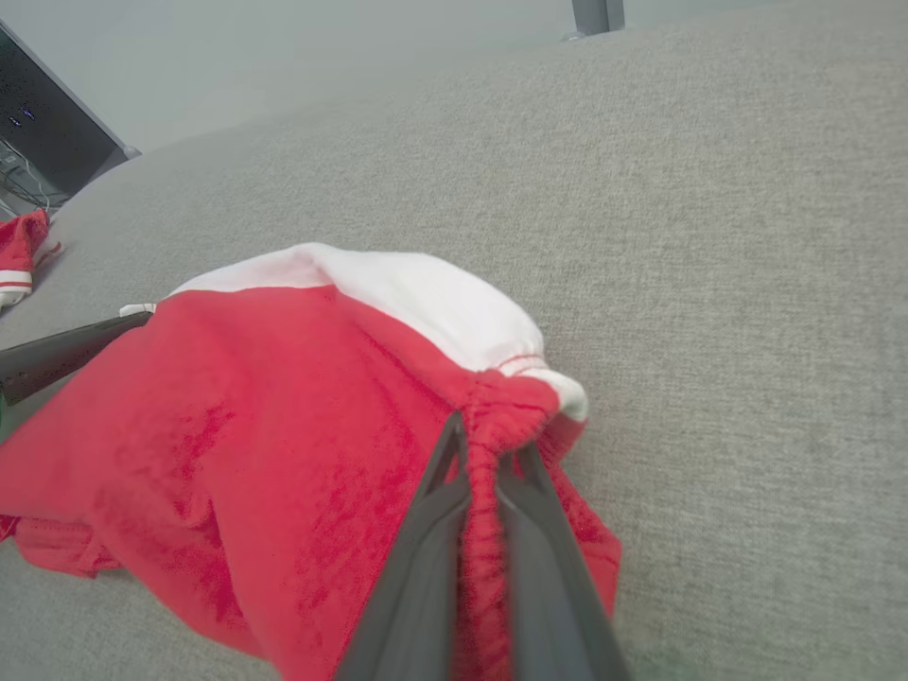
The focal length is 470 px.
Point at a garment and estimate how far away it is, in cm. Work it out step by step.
Position in the image: (213, 469)
Endpoints: (239, 648), (409, 254)
Span in the image = sqrt((409 - 239)^2 + (648 - 254)^2) = 429 px
True span ≈ 12.4 cm
Distance = focal length * true span / span in the image = 470 * 12.4 / 429 = 13.6 cm
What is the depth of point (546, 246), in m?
0.18
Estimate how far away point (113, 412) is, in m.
0.15
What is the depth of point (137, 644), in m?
0.16
